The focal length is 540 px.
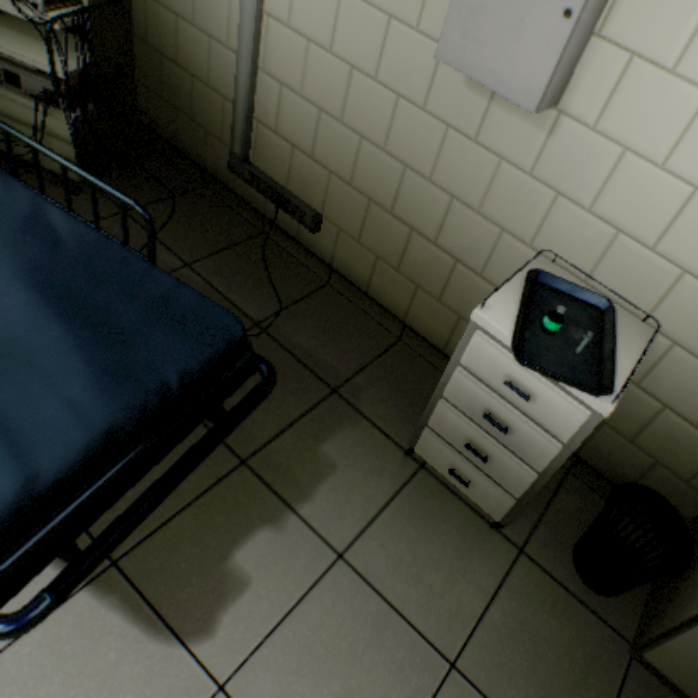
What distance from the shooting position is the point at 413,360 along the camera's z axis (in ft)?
8.72

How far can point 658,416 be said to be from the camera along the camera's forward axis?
6.49 feet

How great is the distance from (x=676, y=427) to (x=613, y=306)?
581mm

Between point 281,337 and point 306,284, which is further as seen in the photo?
point 306,284

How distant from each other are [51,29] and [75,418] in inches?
71.4

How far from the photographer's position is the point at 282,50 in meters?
2.35

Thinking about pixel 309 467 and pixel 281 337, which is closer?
pixel 309 467

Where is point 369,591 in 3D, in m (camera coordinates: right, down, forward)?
(0.09, 0.81, 1.94)

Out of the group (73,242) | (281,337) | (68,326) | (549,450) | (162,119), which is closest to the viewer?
(68,326)

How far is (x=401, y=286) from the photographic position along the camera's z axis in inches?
101

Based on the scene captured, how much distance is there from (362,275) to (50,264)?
1.47 metres

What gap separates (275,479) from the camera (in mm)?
2141

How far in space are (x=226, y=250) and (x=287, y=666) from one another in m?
1.92

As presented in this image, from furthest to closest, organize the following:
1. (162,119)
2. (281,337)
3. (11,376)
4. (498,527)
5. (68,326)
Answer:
1. (162,119)
2. (281,337)
3. (498,527)
4. (68,326)
5. (11,376)

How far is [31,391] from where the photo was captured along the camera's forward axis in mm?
1276

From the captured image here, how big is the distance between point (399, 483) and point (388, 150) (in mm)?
1373

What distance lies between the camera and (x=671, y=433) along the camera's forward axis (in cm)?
198

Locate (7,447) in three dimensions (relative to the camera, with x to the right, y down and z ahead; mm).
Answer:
(-652, 183, 1184)

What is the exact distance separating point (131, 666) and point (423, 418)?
1149 millimetres

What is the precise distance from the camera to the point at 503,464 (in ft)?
6.24

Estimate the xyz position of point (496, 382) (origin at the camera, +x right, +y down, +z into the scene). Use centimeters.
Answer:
(49, 11, 174)

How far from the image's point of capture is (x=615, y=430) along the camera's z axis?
84.4 inches

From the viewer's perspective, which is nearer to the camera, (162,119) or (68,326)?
(68,326)
